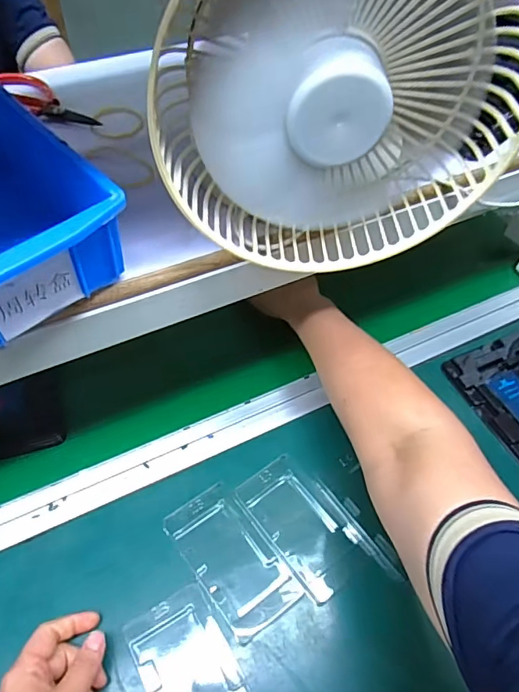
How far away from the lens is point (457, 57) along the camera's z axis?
29.3cm

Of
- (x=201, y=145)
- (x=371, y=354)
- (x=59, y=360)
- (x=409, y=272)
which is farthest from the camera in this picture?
(x=409, y=272)

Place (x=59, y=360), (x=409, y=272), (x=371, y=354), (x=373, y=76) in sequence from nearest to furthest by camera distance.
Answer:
1. (x=373, y=76)
2. (x=59, y=360)
3. (x=371, y=354)
4. (x=409, y=272)

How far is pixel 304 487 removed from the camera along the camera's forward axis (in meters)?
0.476

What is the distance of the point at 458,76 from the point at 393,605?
41.0 centimetres

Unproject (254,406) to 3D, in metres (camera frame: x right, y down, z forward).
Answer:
(-0.007, 0.069, 0.539)

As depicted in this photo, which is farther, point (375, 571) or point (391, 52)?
point (375, 571)

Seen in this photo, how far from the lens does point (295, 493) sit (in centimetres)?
47.1

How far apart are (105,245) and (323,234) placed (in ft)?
0.514

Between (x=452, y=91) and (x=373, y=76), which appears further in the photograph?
(x=452, y=91)

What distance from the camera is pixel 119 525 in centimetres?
44.8

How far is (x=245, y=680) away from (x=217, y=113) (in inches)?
16.17

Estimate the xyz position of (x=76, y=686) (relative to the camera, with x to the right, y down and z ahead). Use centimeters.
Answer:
(-12.7, 23.7, 31.3)

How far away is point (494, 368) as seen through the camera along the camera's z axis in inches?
23.59

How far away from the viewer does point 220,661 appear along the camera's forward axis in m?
0.381

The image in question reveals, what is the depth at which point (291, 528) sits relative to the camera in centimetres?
45.3

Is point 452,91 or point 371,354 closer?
point 452,91

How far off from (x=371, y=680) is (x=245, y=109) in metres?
0.437

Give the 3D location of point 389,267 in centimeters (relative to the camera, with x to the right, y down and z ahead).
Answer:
(24.3, -14.3, 95.1)

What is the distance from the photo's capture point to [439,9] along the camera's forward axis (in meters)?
0.269

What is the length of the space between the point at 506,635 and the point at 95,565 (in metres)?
0.332

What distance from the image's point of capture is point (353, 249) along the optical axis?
346mm

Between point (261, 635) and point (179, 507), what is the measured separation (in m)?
0.132
